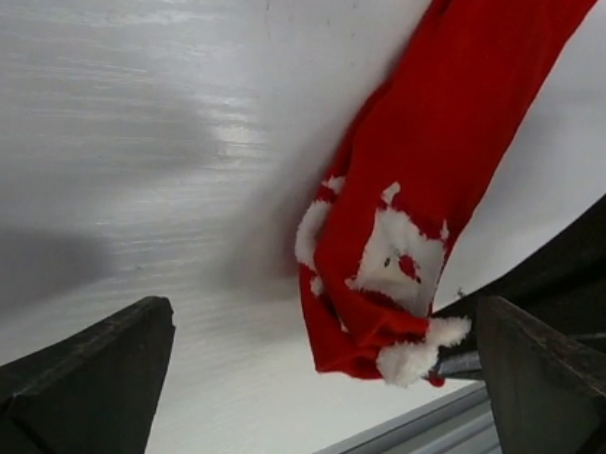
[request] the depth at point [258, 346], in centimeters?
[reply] ~21.2 centimeters.
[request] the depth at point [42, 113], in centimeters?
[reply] ~13.6 centimeters.
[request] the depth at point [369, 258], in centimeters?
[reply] ~18.7 centimeters.
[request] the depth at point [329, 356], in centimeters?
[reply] ~17.8 centimeters.
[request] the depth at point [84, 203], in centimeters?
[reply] ~15.1 centimeters.
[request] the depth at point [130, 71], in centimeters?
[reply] ~14.4 centimeters.
